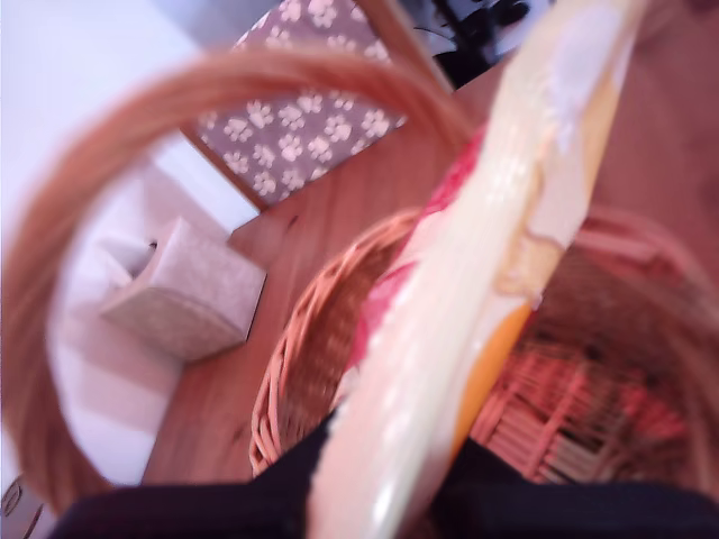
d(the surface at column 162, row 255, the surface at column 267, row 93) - 42.2 cm
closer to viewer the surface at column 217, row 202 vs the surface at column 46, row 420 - The surface at column 46, row 420
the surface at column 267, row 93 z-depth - 13.1 cm
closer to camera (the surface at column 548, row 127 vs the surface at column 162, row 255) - The surface at column 548, row 127
